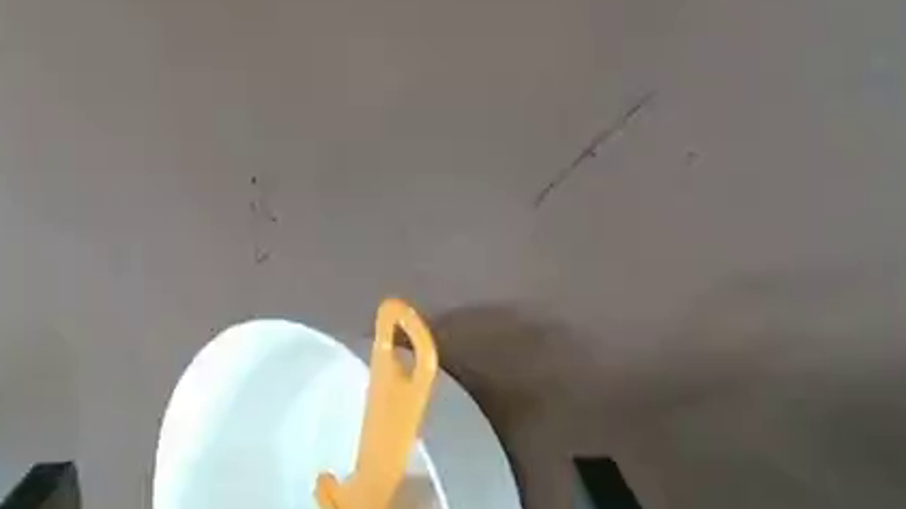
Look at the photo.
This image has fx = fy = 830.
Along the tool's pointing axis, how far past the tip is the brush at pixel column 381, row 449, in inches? 1.7 inches
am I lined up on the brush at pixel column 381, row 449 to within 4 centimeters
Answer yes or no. Yes
